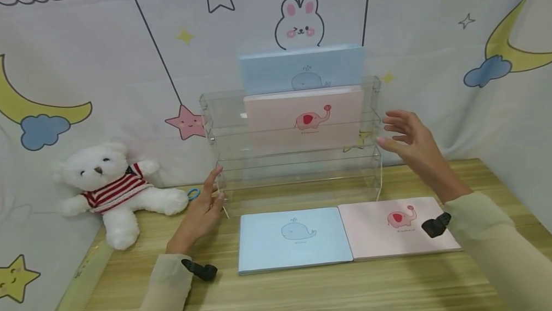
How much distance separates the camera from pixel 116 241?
0.563 m

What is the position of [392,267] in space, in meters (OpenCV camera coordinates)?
(0.224, 0.240, 0.501)

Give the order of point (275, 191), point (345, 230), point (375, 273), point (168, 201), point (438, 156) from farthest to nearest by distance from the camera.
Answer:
point (275, 191)
point (168, 201)
point (345, 230)
point (375, 273)
point (438, 156)

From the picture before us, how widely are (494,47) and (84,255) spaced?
3.182 ft

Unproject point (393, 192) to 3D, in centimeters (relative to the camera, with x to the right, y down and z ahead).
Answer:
(28.8, 9.9, 64.6)

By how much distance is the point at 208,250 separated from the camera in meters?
0.575

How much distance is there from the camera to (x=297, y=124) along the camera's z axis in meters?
0.546

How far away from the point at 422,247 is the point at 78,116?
2.577 feet

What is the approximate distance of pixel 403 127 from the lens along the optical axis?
20.29 inches

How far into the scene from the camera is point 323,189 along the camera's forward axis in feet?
2.234

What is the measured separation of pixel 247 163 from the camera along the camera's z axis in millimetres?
690

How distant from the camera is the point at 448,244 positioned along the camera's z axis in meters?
0.520

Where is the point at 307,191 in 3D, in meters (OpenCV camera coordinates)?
(0.081, 0.101, 0.679)

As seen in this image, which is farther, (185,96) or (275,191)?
(275,191)

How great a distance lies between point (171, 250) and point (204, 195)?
0.130 m

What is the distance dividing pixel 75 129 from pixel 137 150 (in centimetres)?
13.0

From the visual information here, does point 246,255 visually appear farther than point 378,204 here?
No

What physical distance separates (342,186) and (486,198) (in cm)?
33.7

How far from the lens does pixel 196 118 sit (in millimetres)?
631

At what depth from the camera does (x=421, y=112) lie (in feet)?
2.029

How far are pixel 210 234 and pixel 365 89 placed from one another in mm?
487

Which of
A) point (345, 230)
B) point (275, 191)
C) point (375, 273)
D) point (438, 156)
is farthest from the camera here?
point (275, 191)
